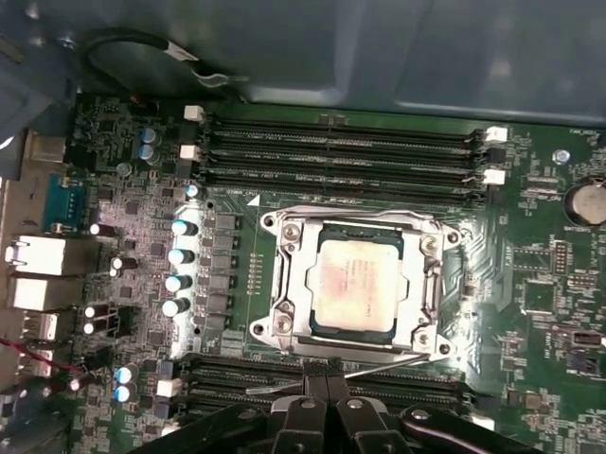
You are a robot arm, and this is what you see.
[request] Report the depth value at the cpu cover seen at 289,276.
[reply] 189 mm
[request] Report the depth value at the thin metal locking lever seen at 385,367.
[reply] 187 mm
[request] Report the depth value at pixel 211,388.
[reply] 189 mm
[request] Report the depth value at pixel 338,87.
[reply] 181 mm
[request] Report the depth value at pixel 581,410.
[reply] 183 mm
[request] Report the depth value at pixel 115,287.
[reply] 199 mm
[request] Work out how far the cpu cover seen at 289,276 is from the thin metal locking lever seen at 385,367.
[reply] 66 mm
